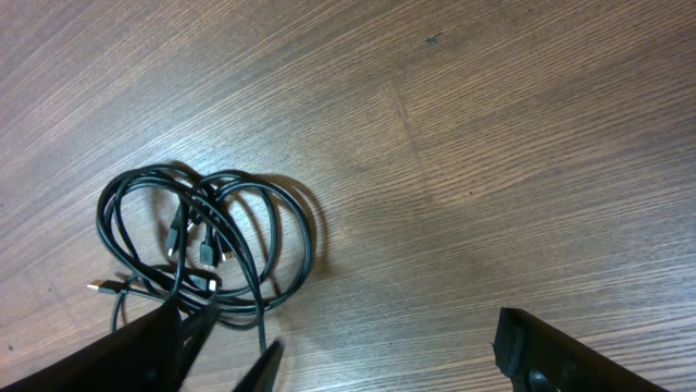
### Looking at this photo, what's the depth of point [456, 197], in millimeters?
254

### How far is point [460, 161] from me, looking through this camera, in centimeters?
24.8

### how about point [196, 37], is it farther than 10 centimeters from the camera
Yes

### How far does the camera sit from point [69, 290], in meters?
0.401

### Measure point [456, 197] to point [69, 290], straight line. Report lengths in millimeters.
436

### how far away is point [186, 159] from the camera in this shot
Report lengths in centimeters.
31.8

